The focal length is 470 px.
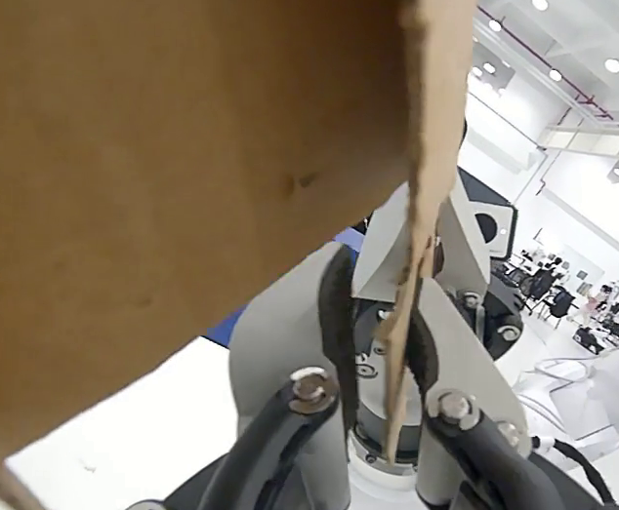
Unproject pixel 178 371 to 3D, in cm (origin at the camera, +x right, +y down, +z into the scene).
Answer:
(-16.7, 14.8, 61.2)

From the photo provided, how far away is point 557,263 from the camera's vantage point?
674.4cm

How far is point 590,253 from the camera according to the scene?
6.66 meters

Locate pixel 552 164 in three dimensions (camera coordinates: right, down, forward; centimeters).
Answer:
(372.8, -142.6, 687.8)

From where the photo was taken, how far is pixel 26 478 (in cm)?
38.9

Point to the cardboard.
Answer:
(64, 59)

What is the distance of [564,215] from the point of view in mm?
6783

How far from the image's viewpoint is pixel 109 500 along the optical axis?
1.323ft

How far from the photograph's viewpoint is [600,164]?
262.95 inches

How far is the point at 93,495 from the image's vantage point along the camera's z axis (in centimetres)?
40.1

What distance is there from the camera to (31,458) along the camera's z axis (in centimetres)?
40.6

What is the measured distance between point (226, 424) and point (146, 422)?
95 millimetres
